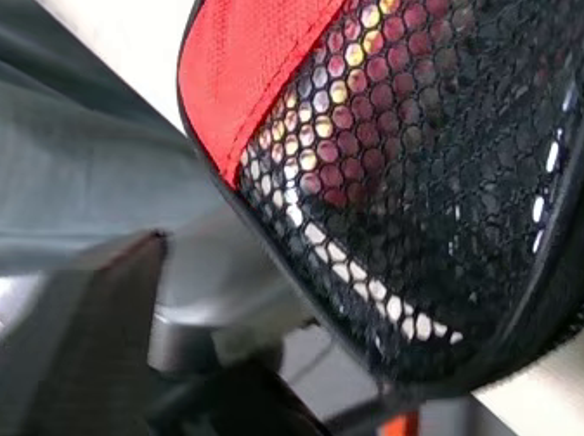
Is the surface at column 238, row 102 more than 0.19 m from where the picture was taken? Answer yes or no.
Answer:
No
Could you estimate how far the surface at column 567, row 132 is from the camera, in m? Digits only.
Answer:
0.080
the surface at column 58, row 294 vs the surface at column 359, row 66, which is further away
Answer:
surface at column 359, row 66
